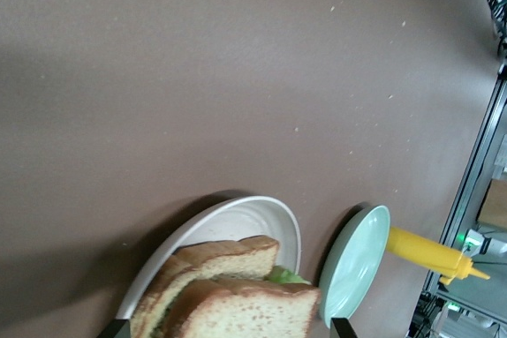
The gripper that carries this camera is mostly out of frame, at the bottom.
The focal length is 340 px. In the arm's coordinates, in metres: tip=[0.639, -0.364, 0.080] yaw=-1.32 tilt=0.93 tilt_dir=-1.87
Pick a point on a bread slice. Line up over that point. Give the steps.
Bread slice: at (235, 333)
Going straight down, the gripper lands at: (131, 251)
Gap right in the picture ~ 0.027 m
Gap up in the picture ~ -0.052 m
Picture right, in the arm's axes = (cos(yaw), sin(yaw)) = (cos(-1.32), sin(-1.32)) = (0.248, -0.969)
Picture up, in the arm's axes = (-sin(yaw), cos(yaw)) = (0.969, 0.248)
Move = gap right * picture right + gap up * picture up = 0.027 * (0.248, -0.969) + (-0.052) * (0.969, 0.248) = (-0.044, -0.039) m
New position = tip + move = (0.639, -0.364) + (-0.044, -0.039) = (0.595, -0.403) m
Length of the move = sqrt((-0.044)**2 + (-0.039)**2) = 0.059 m
Lined up already (within 0.02 m)? 0.059 >= 0.02, so no
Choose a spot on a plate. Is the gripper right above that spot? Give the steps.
Plate: at (359, 247)
Going straight down, the gripper lands at: (131, 251)
Gap right in the picture ~ 0.367 m
Gap up in the picture ~ -0.217 m
Picture right, in the arm's axes = (cos(yaw), sin(yaw)) = (cos(-1.32), sin(-1.32)) = (0.248, -0.969)
Picture up, in the arm's axes = (-sin(yaw), cos(yaw)) = (0.969, 0.248)
Move = gap right * picture right + gap up * picture up = 0.367 * (0.248, -0.969) + (-0.217) * (0.969, 0.248) = (-0.119, -0.409) m
New position = tip + move = (0.639, -0.364) + (-0.119, -0.409) = (0.520, -0.773) m
Length of the move = sqrt((-0.119)**2 + (-0.409)**2) = 0.426 m
Lined up (within 0.02 m)? 0.426 >= 0.02, so no
